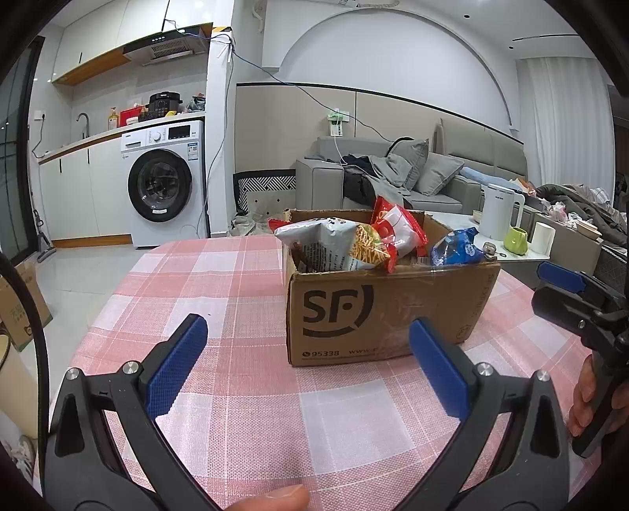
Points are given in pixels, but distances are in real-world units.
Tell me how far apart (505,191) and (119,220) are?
248.3 centimetres

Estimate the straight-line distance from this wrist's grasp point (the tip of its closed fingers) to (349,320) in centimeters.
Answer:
7.5

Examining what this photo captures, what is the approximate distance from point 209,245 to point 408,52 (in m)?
2.718

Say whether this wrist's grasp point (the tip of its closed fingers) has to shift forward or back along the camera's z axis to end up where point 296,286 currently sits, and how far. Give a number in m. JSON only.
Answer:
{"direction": "forward", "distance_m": 0.044}

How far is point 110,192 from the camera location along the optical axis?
139.4cm

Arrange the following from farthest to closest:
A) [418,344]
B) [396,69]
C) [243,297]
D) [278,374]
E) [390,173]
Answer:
1. [396,69]
2. [390,173]
3. [243,297]
4. [278,374]
5. [418,344]

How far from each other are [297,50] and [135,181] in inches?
70.10

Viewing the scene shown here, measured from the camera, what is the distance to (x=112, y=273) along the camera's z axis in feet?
3.991

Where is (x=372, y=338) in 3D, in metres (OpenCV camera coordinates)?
(0.059, 0.084, 0.204)

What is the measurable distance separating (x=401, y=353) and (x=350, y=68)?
241.1 cm

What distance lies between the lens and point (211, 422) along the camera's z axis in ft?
0.504

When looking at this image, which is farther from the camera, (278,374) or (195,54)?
(195,54)

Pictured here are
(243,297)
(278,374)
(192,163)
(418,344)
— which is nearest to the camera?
(418,344)

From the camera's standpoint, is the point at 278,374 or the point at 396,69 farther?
the point at 396,69

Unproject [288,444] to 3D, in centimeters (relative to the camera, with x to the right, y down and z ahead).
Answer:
(-1.6, 15.7, 14.3)

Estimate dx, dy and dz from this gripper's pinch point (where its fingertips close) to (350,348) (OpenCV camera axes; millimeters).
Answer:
(40, 60, 78)

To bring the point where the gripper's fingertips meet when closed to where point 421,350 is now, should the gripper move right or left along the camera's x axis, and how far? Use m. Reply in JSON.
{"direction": "right", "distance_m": 0.051}

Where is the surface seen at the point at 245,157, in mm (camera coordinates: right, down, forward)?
(-563, -797, 2015)

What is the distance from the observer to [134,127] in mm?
1236

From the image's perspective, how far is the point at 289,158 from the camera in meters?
2.068

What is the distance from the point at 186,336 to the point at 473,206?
2138 millimetres

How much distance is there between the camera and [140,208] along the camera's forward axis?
139.9cm

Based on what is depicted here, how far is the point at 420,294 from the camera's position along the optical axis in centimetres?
18.7

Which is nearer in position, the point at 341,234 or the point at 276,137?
the point at 341,234

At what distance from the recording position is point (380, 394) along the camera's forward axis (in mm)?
183

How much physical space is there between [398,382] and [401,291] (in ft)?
0.315

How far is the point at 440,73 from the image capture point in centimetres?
187.5
